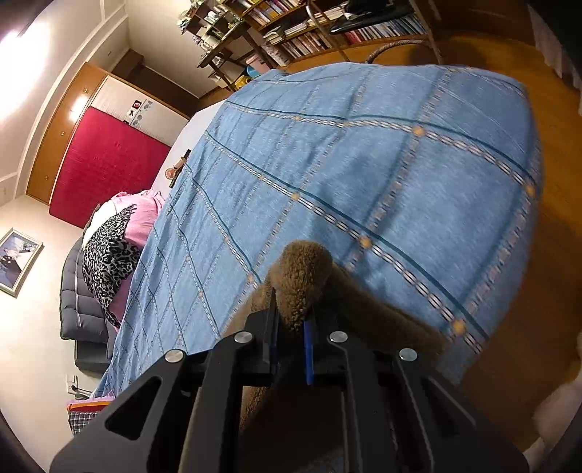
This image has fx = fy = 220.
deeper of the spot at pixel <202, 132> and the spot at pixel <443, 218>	The spot at pixel <202, 132>
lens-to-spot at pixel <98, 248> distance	103.8 cm
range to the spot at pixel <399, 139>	20.0 cm
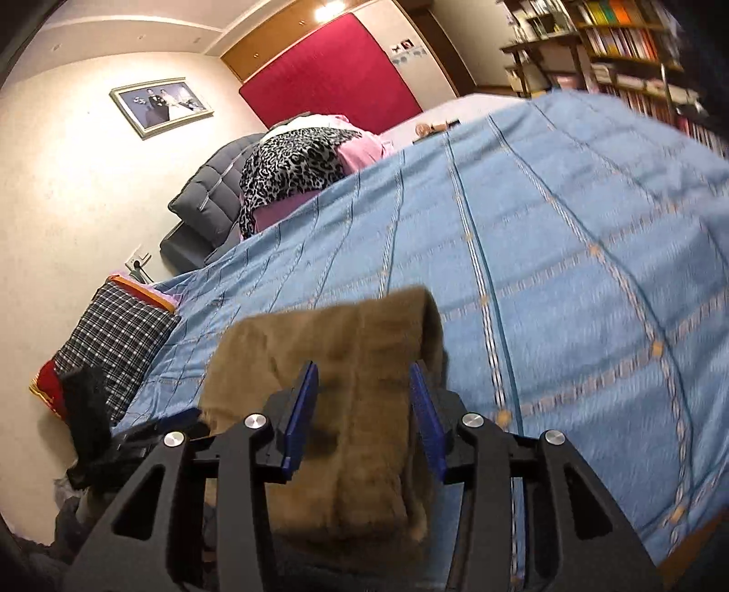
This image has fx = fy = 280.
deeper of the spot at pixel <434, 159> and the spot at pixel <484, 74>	The spot at pixel <484, 74>
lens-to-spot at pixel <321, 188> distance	109.8 cm
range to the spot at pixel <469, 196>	41.4 cm
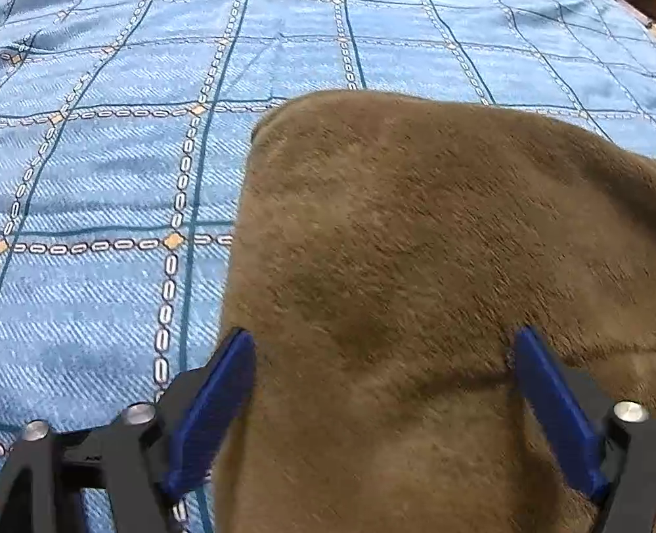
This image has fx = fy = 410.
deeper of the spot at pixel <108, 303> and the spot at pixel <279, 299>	The spot at pixel <108, 303>
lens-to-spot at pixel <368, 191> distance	14.4 cm
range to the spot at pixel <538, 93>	36.1 cm
